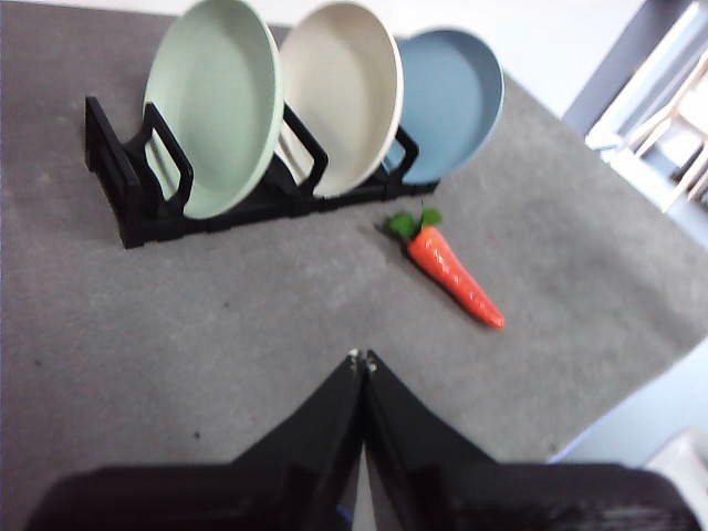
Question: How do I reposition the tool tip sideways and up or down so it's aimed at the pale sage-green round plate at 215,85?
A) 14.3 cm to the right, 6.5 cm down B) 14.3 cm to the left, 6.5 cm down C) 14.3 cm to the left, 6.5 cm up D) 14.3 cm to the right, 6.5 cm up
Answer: C

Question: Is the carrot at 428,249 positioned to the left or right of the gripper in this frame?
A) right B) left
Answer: A

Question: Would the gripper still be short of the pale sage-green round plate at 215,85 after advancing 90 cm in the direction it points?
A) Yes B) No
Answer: B

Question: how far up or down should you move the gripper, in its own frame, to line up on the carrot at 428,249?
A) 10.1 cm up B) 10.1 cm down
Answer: B

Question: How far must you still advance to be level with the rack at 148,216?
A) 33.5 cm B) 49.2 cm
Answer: A

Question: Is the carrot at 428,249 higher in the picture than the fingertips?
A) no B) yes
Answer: B

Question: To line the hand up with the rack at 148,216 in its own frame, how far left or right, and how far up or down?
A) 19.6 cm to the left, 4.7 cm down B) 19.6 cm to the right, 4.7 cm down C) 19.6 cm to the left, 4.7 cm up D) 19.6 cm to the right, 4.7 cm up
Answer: A

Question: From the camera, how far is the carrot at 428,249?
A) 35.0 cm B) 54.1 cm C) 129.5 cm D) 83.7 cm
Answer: B

